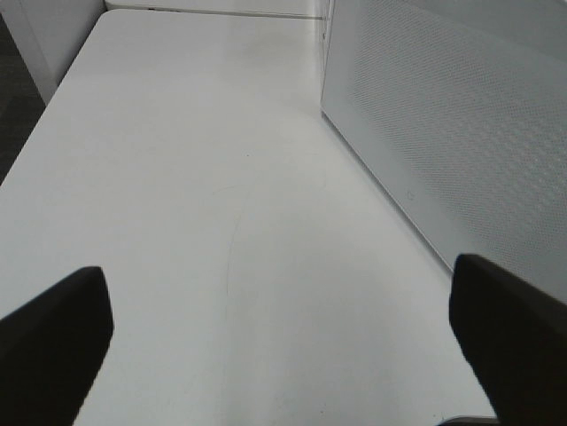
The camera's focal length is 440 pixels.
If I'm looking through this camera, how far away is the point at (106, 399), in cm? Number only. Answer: 32.6
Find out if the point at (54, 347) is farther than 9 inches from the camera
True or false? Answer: False
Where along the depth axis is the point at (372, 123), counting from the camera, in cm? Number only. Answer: 45.2
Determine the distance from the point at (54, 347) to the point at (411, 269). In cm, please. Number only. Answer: 36.0
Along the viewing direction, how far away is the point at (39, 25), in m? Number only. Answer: 0.541
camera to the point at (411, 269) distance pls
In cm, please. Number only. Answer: 40.9
